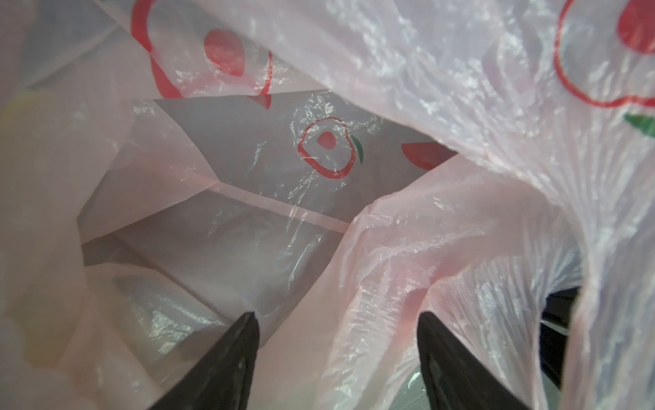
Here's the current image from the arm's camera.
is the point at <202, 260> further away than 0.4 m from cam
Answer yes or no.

no

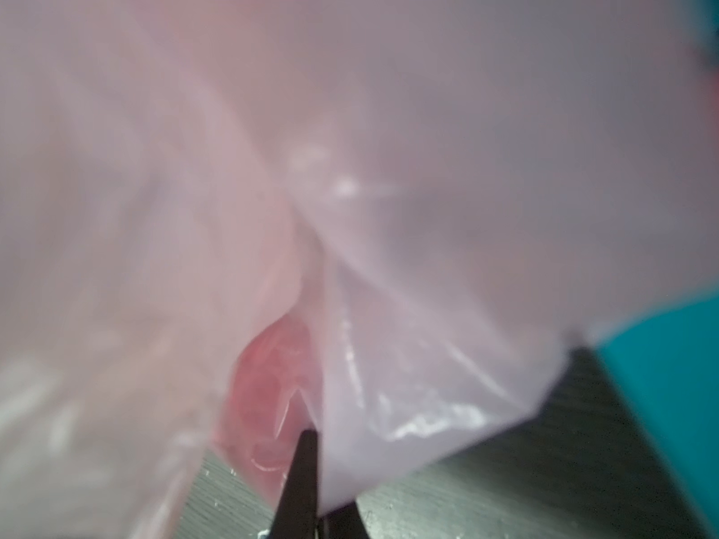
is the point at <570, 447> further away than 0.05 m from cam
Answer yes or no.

yes

